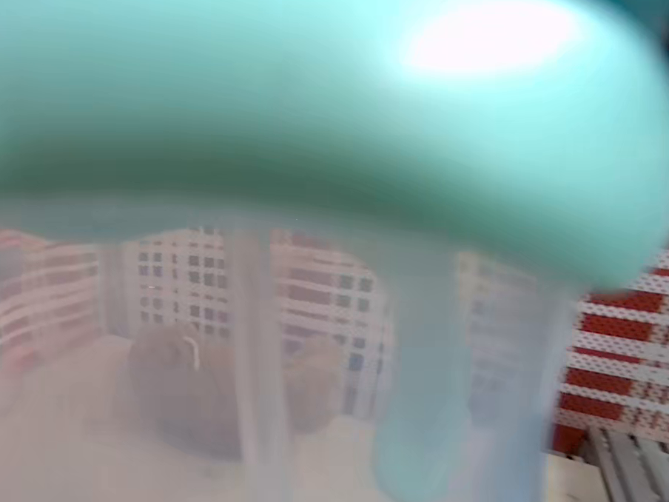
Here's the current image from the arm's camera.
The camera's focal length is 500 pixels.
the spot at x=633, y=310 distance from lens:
64.6 cm.
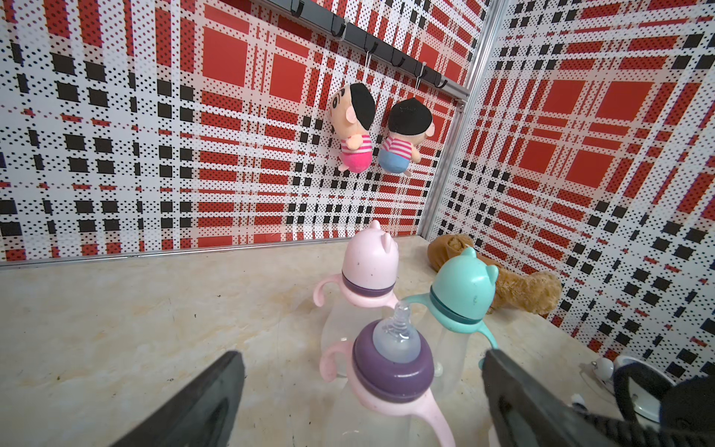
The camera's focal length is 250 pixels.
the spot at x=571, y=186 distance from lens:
62.1 cm.
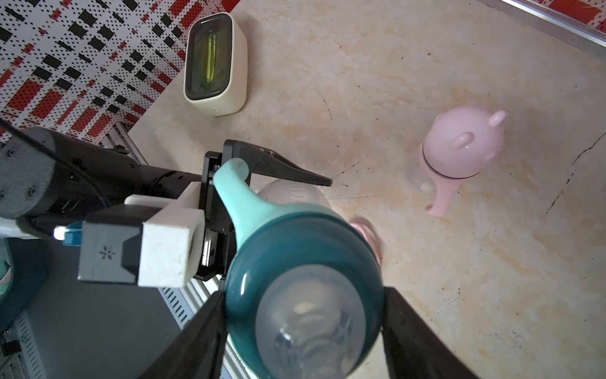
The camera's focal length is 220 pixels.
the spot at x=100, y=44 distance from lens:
47.1 cm.
